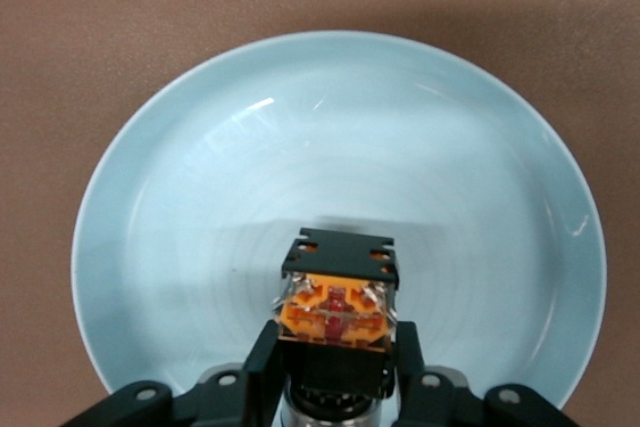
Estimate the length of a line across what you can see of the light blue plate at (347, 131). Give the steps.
Real span ≈ 17.2 cm
Edges: (82, 205), (599, 224)
Span in pixels = √((599 - 82)² + (224 - 205)²) = 517 px
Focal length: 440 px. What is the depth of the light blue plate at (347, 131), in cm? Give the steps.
Depth = focal length × real span / span in pixels = 440 × 17.2 / 517 = 14.6 cm
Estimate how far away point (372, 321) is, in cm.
12.5
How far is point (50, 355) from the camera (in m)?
0.179
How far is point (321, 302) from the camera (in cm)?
12.6
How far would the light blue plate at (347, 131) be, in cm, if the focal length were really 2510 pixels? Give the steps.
Depth = focal length × real span / span in pixels = 2510 × 17.2 / 517 = 83.5 cm
